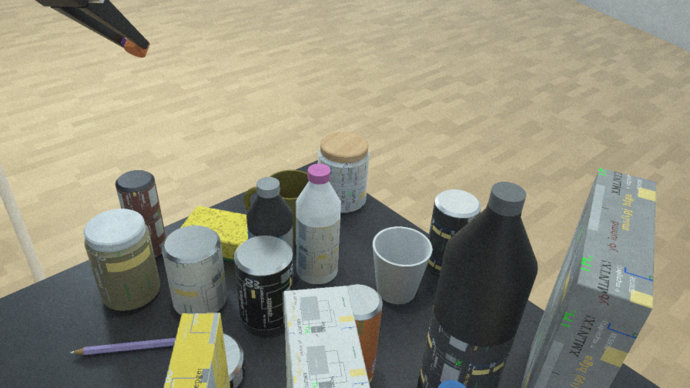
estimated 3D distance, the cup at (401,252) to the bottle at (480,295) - 310 mm
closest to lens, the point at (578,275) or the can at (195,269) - the point at (578,275)
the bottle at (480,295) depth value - 498 mm
